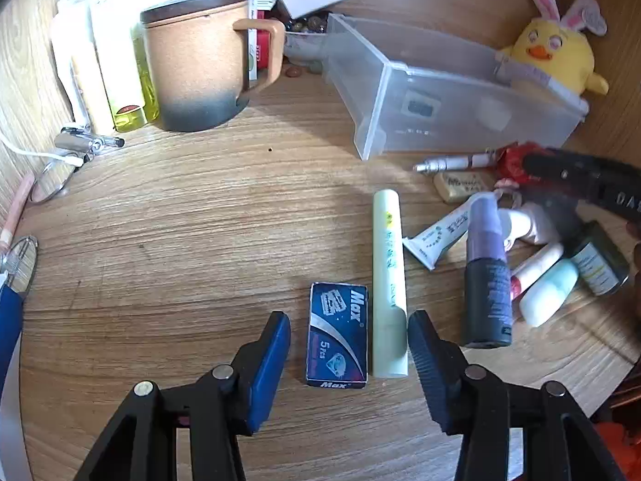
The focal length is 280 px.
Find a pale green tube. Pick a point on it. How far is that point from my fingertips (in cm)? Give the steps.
Where the fingertips would meet: at (349, 320), depth: about 13.1 cm
Pale green tube: at (389, 285), depth: about 13.0 cm
Ahead = object depth - fingertip depth = 13.0 - 13.1 = -0.1 cm
Right of the fingertips: about 1.8 cm
Down from the fingertips: about -1.7 cm
Distance = sqrt(ahead^2 + right^2 + down^2) = sqrt((-0.1)^2 + 1.8^2 + (-1.7)^2) = 2.5 cm
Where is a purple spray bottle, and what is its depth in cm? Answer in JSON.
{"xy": [485, 271], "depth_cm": 13.0}
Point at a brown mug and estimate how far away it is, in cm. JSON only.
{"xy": [196, 59], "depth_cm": 14.4}
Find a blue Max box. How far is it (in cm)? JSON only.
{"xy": [336, 334], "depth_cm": 12.0}
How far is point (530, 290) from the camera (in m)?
0.148
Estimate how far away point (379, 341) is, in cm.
11.7
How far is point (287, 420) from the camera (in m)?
0.105
